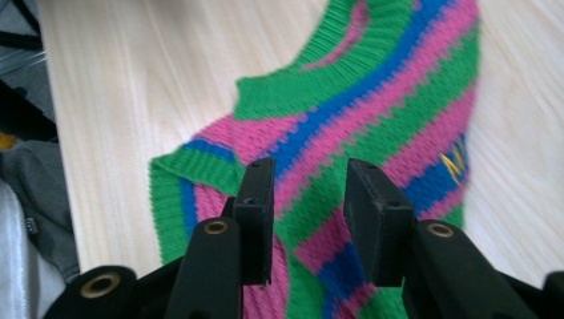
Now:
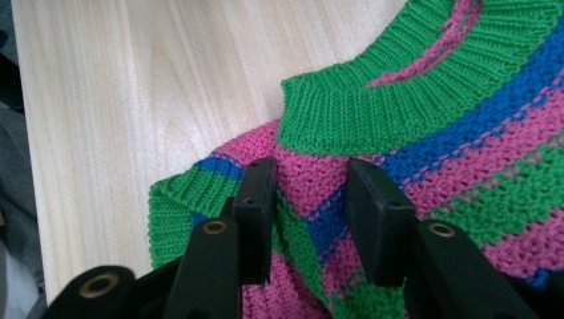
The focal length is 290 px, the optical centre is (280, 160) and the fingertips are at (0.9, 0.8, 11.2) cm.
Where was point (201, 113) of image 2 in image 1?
[184, 112]
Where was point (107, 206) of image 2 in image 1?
[119, 186]
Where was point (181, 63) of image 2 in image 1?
[168, 79]
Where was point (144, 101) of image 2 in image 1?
[143, 109]
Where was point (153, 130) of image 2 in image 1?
[151, 129]
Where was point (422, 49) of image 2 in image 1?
[334, 47]
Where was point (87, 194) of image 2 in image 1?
[105, 179]
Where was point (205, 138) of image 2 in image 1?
[188, 130]
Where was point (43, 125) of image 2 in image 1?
[70, 134]
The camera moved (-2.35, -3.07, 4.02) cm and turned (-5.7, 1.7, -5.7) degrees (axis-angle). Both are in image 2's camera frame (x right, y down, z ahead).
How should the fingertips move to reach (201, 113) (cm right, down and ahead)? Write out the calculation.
Same point in image 1: (184, 112)
Lens distortion: small
Corrected for the turn = (184, 112) rotated by (5.7, -1.7, 5.7) degrees = (179, 71)
Disparity in y = 71 - 113 = -42 px
Pixels from centre = 71 - 160 = -89 px
Depth = (focal length · move down - pixels from centre · move ahead) / disparity = (290 · (-3.07) - (-89) · 4.02) / (-42) = (-890.3 - (-357.78)) / (-42) = -532.52 / (-42) = 12.7 cm
Right of the camera = (x - centre x) · depth / focal length = (201 - 280) · 12.7 / 290 = -3.5 cm
Down from the camera = (y - centre y) · depth / focal length = (113 - 160) · 12.7 / 290 = -2.1 cm
From the fingertips = (right, down, depth) - fingertips = (-3.5, -2.1, 12.7) - (0.9, 0.8, 11.2) = (-4.4, -2.9, 1.5) cm
Between the fingers? no
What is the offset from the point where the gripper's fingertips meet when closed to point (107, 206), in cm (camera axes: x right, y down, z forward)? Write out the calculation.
Same point in image 1: (119, 186)
Lens distortion: small
Corrected for the turn = (119, 186) rotated by (5.7, -1.7, 5.7) degrees = (107, 141)
Disparity in y = 141 - 206 = -65 px
Pixels from centre = 141 - 160 = -19 px
Depth = (focal length · move down - pixels from centre · move ahead) / disparity = (290 · (-3.07) - (-19) · 4.02) / (-65) = (-890.3 - (-76.38)) / (-65) = -813.92 / (-65) = 12.5 cm
Right of the camera = (x - centre x) · depth / focal length = (107 - 280) · 12.5 / 290 = -7.5 cm
Down from the camera = (y - centre y) · depth / focal length = (206 - 160) · 12.5 / 290 = 2.0 cm
From the fingertips = (right, down, depth) - fingertips = (-7.5, 2.0, 12.5) - (0.9, 0.8, 11.2) = (-8.4, 1.2, 1.3) cm
Between the fingers? no
